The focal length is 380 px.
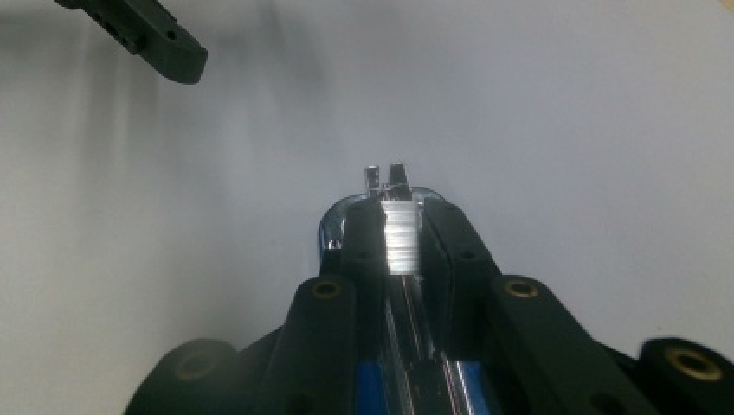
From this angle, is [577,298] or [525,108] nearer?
[577,298]

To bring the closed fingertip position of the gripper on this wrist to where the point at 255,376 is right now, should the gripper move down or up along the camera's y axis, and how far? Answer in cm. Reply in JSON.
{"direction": "down", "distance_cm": 1.9}

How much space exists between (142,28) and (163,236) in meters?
0.09

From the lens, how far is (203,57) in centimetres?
13.2

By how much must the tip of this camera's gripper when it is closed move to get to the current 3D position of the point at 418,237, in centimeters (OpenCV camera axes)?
(0.5, -0.1, -1.4)

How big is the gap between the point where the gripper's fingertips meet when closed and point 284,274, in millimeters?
63

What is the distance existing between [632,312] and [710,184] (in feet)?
0.25

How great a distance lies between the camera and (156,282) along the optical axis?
15.6 centimetres

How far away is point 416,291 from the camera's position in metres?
0.09

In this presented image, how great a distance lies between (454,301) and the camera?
0.08 m

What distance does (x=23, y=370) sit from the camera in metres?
0.14

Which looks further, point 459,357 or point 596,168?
point 596,168

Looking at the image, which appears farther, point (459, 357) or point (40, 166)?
point (40, 166)

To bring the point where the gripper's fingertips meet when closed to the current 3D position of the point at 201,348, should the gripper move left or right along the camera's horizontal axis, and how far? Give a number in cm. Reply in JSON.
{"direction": "left", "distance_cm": 3.6}

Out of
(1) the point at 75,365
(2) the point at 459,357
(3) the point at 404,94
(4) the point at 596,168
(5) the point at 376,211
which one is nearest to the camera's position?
(2) the point at 459,357

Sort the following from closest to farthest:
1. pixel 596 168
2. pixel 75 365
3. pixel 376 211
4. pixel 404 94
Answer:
pixel 376 211 → pixel 75 365 → pixel 596 168 → pixel 404 94

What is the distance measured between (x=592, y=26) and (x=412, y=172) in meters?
0.15

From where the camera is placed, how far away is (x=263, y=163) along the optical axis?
0.603 ft

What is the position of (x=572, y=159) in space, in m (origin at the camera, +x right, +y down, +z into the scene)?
(0.098, -0.023, 0.177)

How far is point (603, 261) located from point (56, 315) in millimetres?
223

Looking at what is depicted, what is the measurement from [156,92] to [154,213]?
0.266 ft

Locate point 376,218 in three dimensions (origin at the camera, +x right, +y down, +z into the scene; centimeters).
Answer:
(0.3, 0.3, 9.7)

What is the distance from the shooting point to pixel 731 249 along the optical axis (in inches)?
5.99

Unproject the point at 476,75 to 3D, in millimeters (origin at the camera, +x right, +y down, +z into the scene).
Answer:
(62, -74, 207)

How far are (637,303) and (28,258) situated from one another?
254 mm

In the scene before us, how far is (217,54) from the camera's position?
0.736ft

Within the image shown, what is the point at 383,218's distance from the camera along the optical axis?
0.328ft
